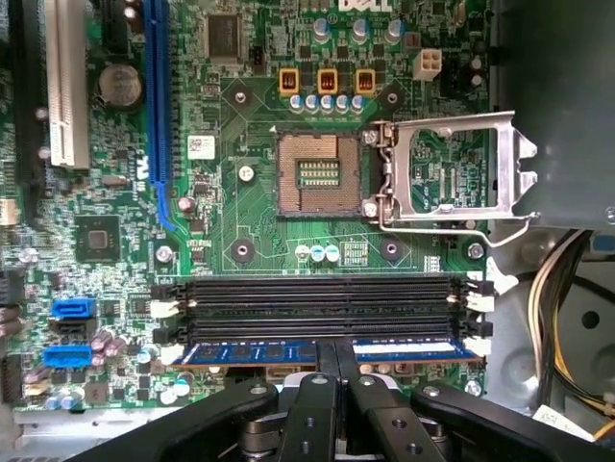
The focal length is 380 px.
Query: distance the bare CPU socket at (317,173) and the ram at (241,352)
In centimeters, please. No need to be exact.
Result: 9
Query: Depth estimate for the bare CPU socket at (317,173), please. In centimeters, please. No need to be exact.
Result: 19
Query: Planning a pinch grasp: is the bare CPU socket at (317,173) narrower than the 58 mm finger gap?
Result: Yes
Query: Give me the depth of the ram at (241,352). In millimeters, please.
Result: 180
